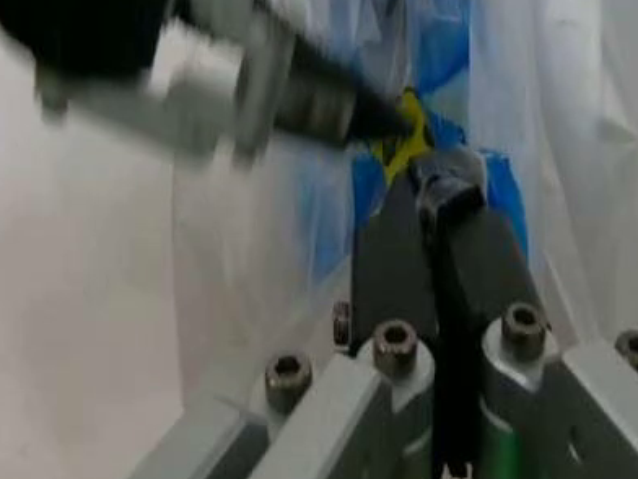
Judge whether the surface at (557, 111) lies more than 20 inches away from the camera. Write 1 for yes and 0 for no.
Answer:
0
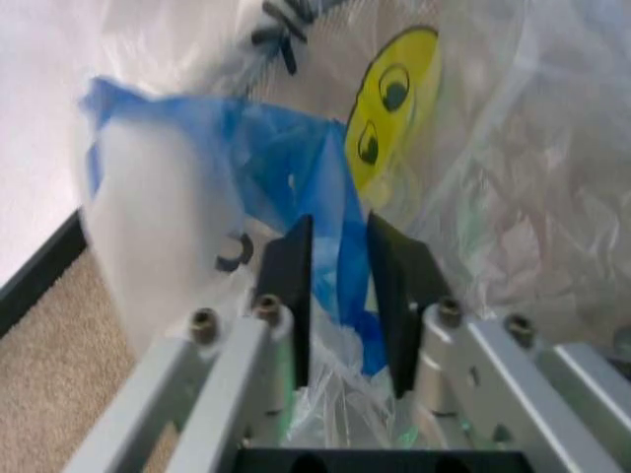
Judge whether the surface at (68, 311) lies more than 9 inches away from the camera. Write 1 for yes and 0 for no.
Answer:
1
